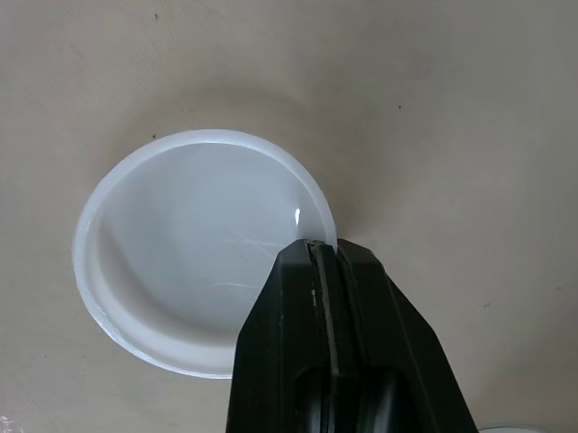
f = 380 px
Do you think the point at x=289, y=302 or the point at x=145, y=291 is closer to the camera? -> The point at x=289, y=302
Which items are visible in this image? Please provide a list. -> White round container, black gripper, beige-grey surface, partial white edge at the lower right
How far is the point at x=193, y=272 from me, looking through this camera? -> 4 in
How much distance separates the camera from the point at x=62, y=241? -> 4 in
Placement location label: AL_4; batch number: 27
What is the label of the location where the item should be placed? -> AL_4
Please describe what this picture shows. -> A black gripper is positioned at the rim of a round, empty white container resting on a plain beige-grey surface.
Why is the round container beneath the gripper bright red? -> The round container is white, not red.
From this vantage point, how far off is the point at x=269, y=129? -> 3 in
